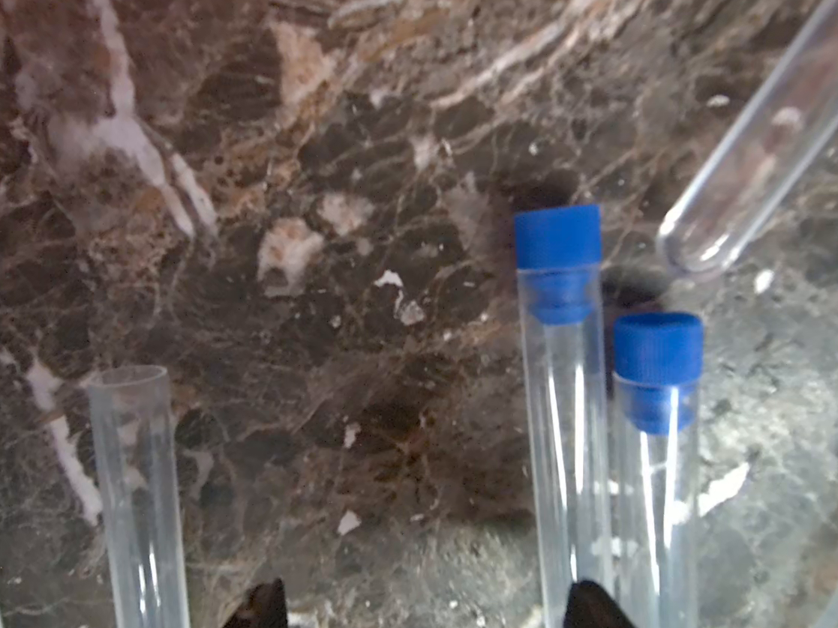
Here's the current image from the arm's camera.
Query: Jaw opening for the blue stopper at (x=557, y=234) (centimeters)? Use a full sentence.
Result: To fit around the blue stopper at (x=557, y=234), the fingers should spread 1.4 cm.
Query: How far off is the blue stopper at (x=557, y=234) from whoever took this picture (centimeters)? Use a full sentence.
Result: The blue stopper at (x=557, y=234) is at a depth of 8.9 cm.
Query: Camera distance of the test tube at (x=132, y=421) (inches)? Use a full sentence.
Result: The test tube at (x=132, y=421) lies at roughly 4.6 in from the camera.
